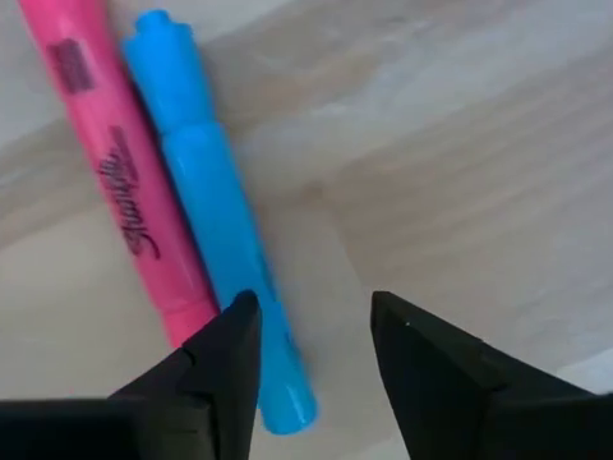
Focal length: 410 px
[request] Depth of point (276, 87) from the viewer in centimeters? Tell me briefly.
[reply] Somewhere near 11.3 cm.
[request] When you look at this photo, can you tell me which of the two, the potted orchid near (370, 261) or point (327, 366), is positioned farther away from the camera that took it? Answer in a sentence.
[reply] I can't see the potted orchid here.
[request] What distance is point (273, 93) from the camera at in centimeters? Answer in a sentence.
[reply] It's 11.3 cm away.
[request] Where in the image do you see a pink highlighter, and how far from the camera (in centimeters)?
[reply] (118, 166), 10.2 cm
